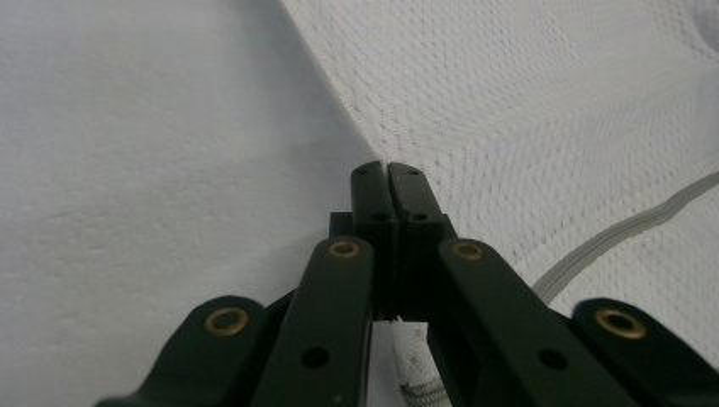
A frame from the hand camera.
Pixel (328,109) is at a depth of 144 mm.
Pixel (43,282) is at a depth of 94 mm.
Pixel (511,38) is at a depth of 207 mm.
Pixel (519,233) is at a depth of 170 mm.
